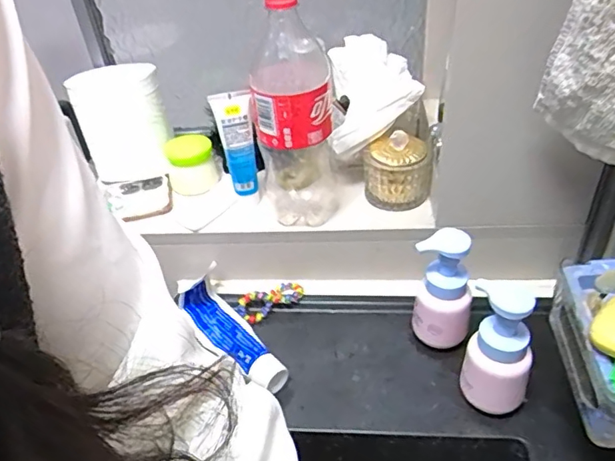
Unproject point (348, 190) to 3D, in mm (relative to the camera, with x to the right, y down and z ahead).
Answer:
(49, -48, 627)

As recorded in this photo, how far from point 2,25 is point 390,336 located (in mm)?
481

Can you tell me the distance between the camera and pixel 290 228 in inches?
23.61

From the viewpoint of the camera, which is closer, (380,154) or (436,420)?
(436,420)

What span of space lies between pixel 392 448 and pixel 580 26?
0.389m

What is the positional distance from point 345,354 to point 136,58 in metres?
0.468

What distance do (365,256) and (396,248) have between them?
0.123 ft

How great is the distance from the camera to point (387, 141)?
58.8cm

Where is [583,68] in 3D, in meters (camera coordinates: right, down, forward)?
(0.200, -0.117, 0.378)

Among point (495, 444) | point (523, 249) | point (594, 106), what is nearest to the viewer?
point (594, 106)

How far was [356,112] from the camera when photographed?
60.9 centimetres

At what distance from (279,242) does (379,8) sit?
312 mm

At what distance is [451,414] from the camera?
50.3 centimetres

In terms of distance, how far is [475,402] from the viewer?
490mm

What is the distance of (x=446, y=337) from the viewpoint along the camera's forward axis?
531mm

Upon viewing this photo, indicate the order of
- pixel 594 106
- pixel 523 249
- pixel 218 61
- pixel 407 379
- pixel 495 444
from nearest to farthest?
pixel 594 106 → pixel 495 444 → pixel 407 379 → pixel 523 249 → pixel 218 61

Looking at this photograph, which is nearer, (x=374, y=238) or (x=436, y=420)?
(x=436, y=420)

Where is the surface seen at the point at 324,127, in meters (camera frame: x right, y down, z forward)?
(0.017, -0.103, 0.520)

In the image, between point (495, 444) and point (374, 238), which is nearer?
point (495, 444)

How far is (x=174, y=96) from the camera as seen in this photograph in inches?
28.43

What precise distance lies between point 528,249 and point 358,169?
219 millimetres

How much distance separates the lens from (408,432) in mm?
490

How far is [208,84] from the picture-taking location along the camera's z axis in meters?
0.708
